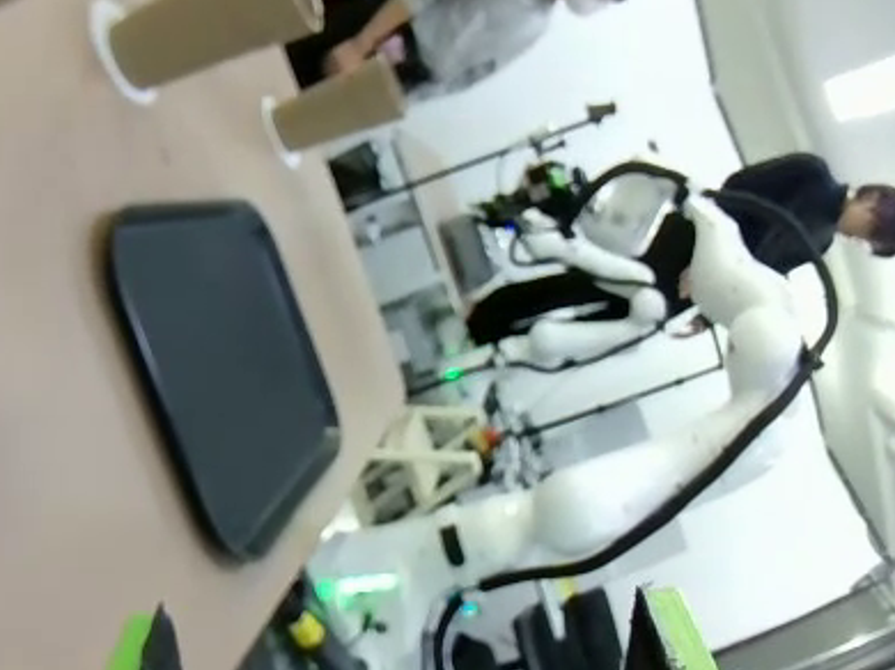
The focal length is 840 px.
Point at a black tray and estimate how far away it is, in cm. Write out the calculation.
Pixel: (235, 384)
Edges: (168, 204), (287, 522)
Apparent span = √((287 - 168)² + (522 - 204)²) = 340 px
True span ≈ 26.5 cm
Distance = focal length × true span / apparent span = 840 × 26.5 / 340 = 65.5 cm
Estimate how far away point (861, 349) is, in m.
3.86
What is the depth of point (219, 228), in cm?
73.1
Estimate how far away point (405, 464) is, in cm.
218.6
